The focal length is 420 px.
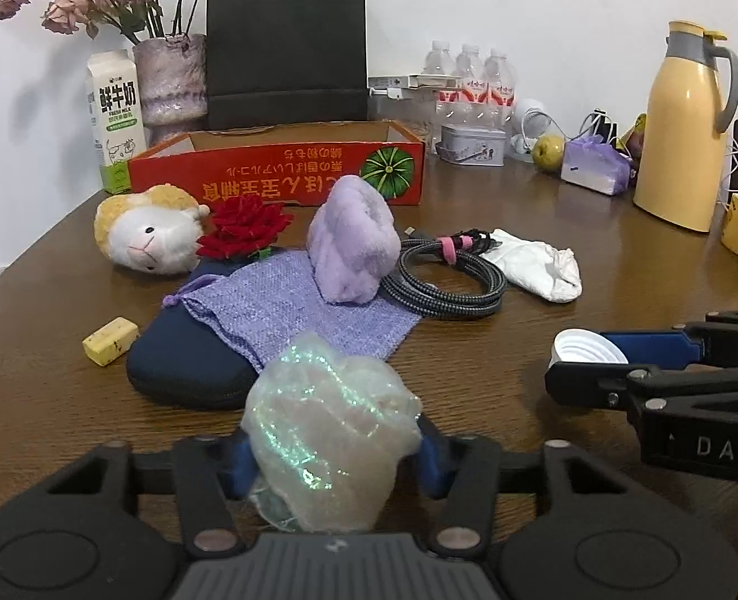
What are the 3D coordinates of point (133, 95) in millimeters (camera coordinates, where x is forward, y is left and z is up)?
(501, 349, 317)

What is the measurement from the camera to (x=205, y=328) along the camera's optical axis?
18.4cm

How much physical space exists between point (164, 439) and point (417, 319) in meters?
0.15

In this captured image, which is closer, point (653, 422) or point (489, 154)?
point (653, 422)

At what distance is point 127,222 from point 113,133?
0.36m

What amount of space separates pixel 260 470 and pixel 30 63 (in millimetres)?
910

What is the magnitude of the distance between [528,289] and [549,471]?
0.22 m

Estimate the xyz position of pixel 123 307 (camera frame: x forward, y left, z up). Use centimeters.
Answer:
(25.5, 17.1, -0.4)

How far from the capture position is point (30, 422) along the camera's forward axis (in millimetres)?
155

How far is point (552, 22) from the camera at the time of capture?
67.6 centimetres

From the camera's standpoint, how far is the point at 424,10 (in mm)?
642

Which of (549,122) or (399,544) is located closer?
(399,544)

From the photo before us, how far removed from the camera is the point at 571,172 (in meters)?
0.60

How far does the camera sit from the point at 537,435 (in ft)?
0.55

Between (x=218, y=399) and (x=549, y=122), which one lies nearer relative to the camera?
(x=218, y=399)

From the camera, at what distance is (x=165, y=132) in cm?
56.9

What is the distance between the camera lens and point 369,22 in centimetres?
64.2
